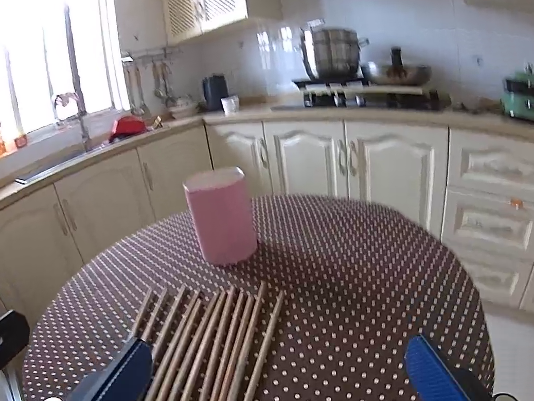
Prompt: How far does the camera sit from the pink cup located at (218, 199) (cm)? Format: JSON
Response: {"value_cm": 38.5}

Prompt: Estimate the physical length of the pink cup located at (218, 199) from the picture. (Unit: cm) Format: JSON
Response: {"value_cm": 13.6}

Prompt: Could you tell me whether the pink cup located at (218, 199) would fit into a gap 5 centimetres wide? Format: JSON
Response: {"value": false}

